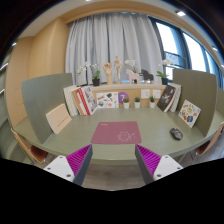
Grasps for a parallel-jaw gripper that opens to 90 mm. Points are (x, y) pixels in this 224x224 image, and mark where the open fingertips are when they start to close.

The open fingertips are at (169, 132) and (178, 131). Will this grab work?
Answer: Yes

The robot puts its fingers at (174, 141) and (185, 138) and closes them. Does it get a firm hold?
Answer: No

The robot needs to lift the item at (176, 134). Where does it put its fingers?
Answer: [[173, 139], [183, 136]]

